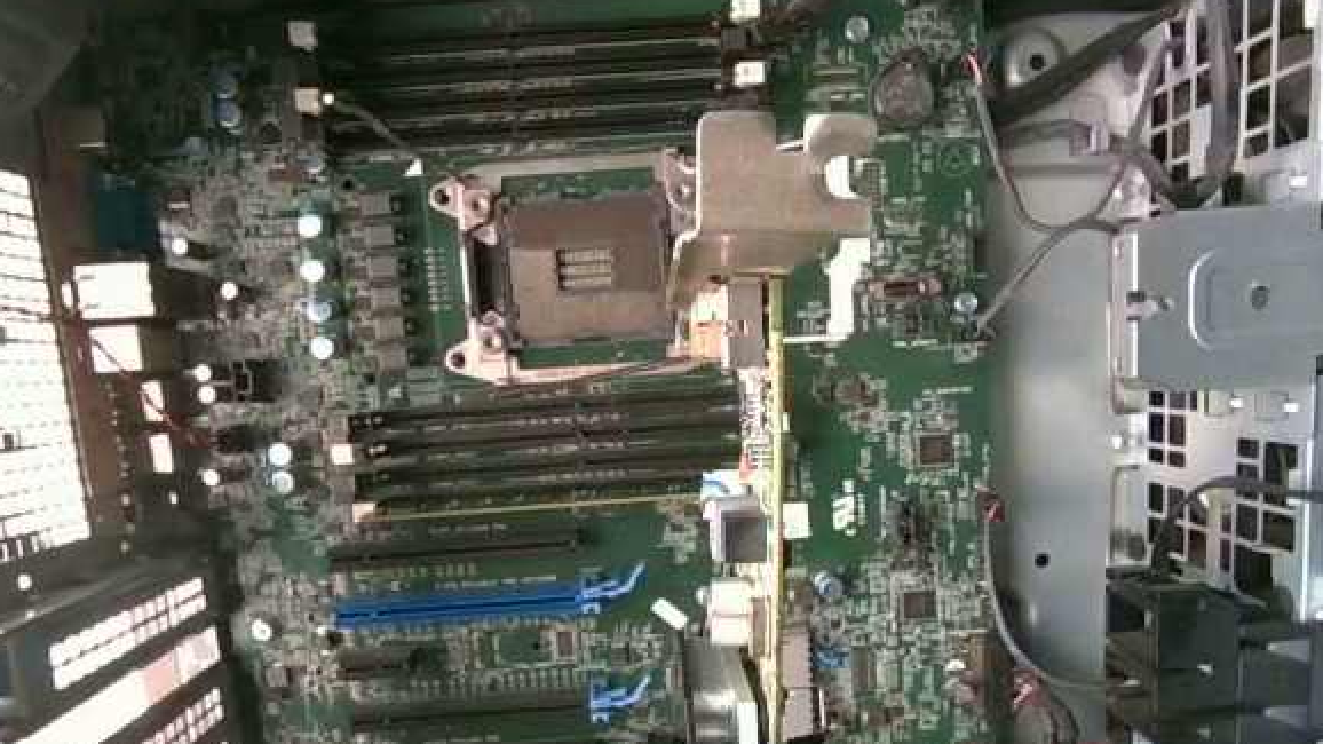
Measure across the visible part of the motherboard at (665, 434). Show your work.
True size ≈ 29.0 cm
Edges: (176, 460), (988, 417)
Size in the image = sqrt((988 - 176)^2 + (460 - 417)^2) = 813 px
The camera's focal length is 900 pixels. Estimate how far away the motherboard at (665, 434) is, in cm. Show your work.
Distance = focal length * true size / size in the image = 900 * 29.0 / 813 = 32.1 cm
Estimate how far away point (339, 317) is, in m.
0.313
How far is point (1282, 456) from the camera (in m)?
0.266
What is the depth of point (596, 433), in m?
0.322
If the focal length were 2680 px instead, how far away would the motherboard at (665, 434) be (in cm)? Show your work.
Distance = focal length * true size / size in the image = 2680 * 29.0 / 813 = 95.6 cm
